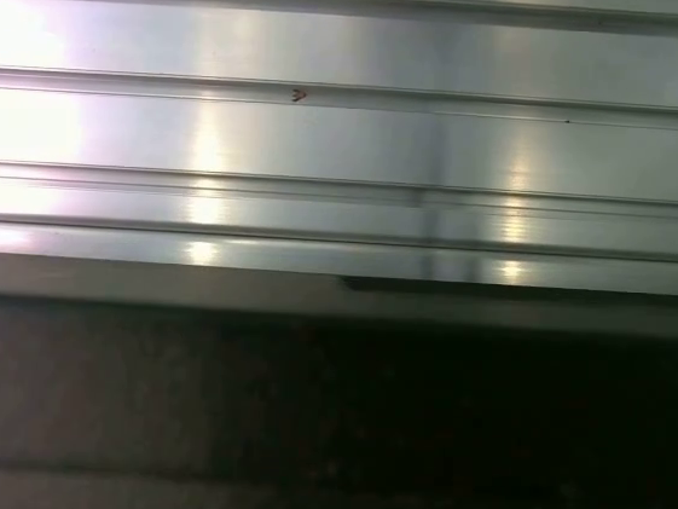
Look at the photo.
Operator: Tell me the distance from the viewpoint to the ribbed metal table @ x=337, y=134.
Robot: 208 millimetres
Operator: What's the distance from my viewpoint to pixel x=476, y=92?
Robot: 204 millimetres
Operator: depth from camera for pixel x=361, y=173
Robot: 209 millimetres
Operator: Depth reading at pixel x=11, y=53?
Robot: 200 millimetres
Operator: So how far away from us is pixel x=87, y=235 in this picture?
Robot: 210 millimetres
